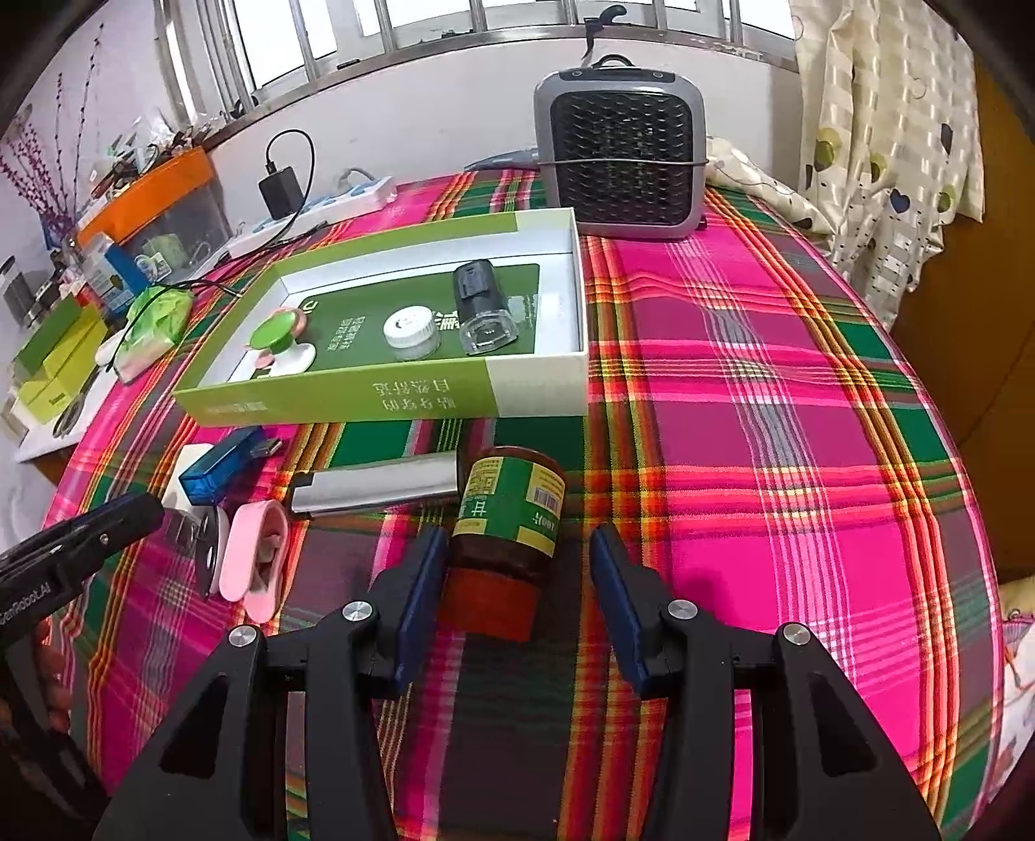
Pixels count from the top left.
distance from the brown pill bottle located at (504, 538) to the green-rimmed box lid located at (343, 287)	247 millimetres
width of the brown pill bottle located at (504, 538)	30 millimetres
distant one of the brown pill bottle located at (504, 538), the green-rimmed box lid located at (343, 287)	The green-rimmed box lid
